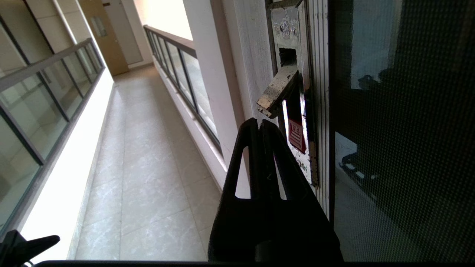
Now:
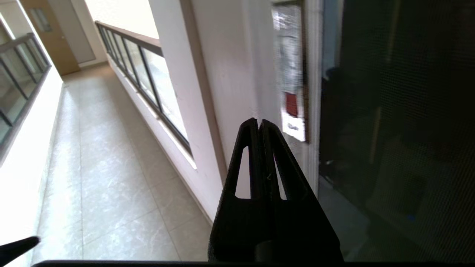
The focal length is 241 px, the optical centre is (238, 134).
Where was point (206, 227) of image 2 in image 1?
hidden
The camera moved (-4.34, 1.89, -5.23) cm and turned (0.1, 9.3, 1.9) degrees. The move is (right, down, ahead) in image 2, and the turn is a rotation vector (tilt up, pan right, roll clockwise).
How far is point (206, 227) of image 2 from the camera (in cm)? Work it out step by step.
In image 1: hidden, so can't triangulate
Depth by eye ≈ 165.3 cm
